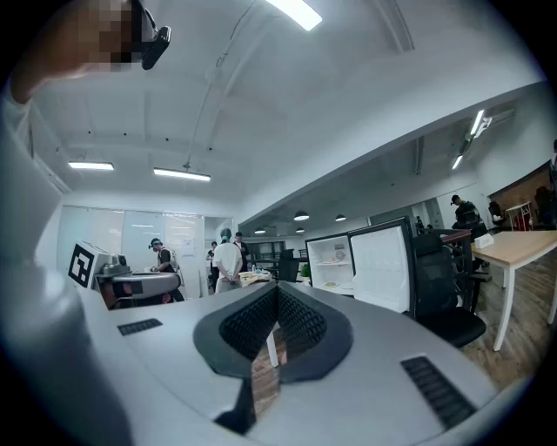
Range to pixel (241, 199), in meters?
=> approximately 4.18 m
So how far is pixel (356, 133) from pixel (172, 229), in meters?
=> approximately 4.41 m
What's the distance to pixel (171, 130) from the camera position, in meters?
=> approximately 2.05 m
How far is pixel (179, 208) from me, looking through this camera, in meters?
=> approximately 3.18 m
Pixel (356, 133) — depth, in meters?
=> approximately 1.46 m
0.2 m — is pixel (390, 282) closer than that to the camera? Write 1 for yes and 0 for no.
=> 0
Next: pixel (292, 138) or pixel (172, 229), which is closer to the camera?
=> pixel (292, 138)
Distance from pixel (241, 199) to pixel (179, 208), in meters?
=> approximately 1.89 m
